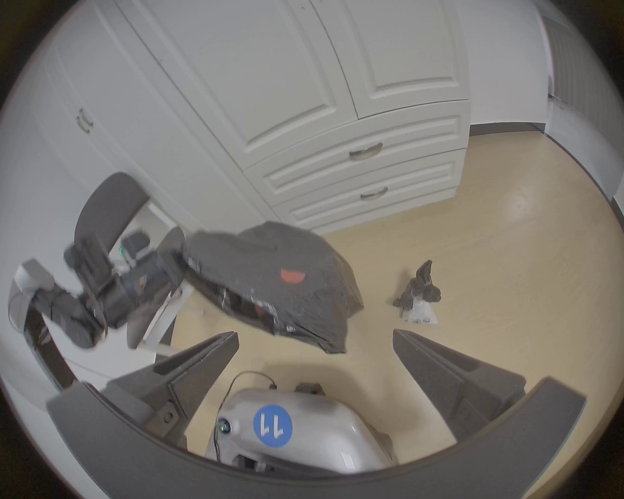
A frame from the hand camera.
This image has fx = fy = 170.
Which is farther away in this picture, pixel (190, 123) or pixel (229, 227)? That would be pixel (229, 227).
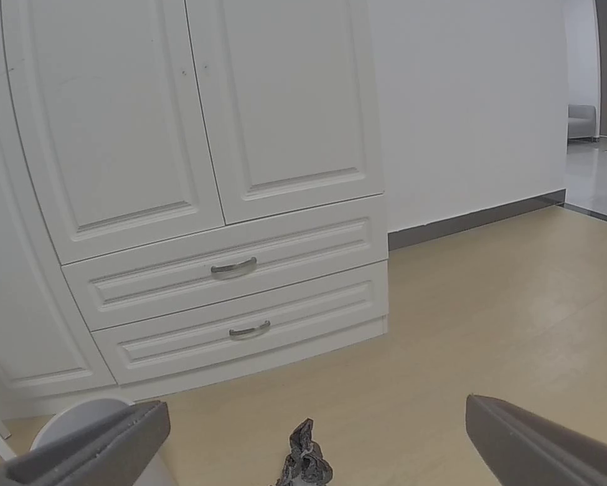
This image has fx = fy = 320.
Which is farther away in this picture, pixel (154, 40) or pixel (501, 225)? That would be pixel (501, 225).
